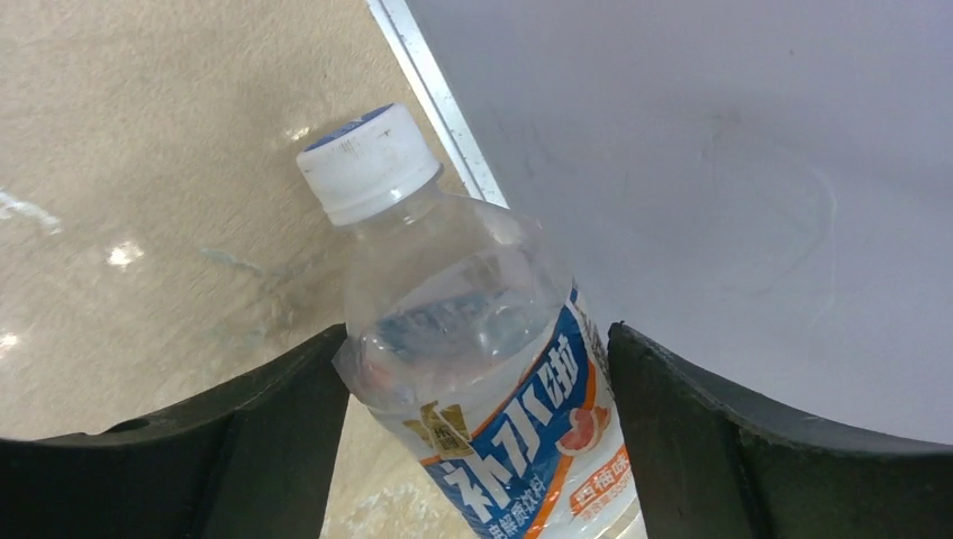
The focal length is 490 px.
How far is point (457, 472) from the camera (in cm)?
12.4
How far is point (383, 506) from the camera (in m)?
0.188
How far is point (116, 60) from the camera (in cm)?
12.1
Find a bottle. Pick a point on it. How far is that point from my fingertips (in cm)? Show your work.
Where the fingertips would meet: at (479, 363), depth ≈ 14.8 cm
Bottle: at (471, 356), depth ≈ 11.4 cm
Ahead = object depth - fingertip depth = 11.4 - 14.8 = -3.4 cm
Right of the fingertips ≈ -0.1 cm
Down from the fingertips ≈ -0.8 cm
Distance = sqrt(ahead^2 + right^2 + down^2) = sqrt((-3.4)^2 + (-0.1)^2 + (-0.8)^2) = 3.5 cm
